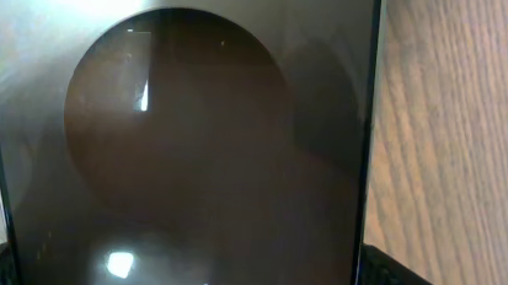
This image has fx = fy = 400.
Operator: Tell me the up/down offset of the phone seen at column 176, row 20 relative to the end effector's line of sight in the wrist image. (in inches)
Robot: It's 2.2 inches up.
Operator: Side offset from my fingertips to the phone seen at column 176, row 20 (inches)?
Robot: Best guess: 0.1 inches left.
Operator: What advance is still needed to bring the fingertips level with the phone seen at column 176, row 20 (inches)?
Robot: Close to 0.4 inches.
